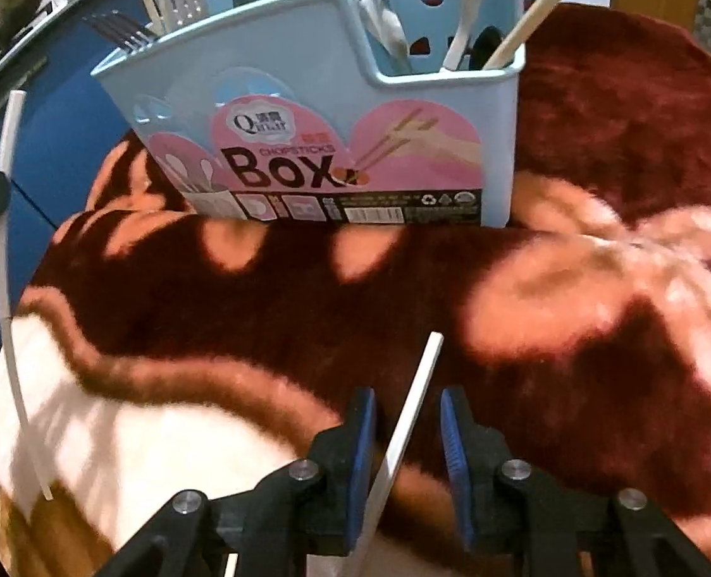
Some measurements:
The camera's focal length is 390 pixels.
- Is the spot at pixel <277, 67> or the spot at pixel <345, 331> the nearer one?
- The spot at pixel <277, 67> is the nearer one.
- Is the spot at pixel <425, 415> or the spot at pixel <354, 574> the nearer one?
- The spot at pixel <354, 574> is the nearer one.
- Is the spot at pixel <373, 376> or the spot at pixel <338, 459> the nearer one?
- The spot at pixel <338, 459> is the nearer one.
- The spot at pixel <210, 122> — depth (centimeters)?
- Approximately 14.3 cm.
